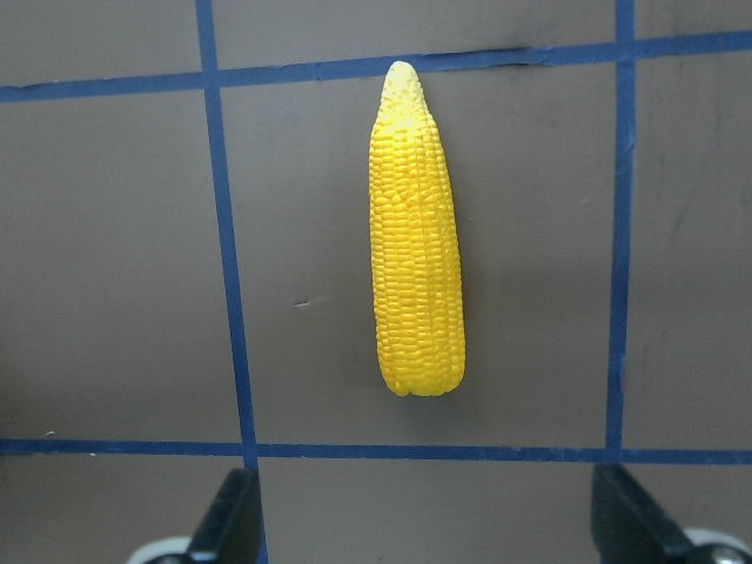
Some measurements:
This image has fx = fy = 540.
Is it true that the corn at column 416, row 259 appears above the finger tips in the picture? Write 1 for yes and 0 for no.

1.

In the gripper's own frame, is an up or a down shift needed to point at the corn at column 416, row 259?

Move up.

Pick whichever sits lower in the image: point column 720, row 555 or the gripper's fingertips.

Point column 720, row 555 is lower in the image.

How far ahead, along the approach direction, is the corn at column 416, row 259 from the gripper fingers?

Looks like 13.3 centimeters.

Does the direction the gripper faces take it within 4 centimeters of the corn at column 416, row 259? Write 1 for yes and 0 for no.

0

